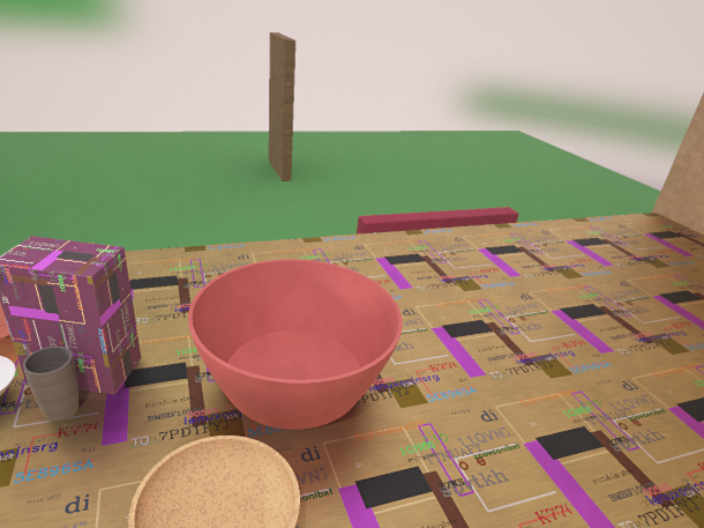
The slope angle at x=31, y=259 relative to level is 0°.
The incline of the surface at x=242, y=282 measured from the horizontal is 75°.
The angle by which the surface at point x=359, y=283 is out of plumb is 13°.
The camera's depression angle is 29°.
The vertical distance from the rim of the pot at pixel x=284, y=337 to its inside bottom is 94 mm.
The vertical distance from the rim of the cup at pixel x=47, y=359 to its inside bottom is 67 mm.
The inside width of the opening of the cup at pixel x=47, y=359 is 40 mm.
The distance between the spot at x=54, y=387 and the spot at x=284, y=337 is 279 mm.
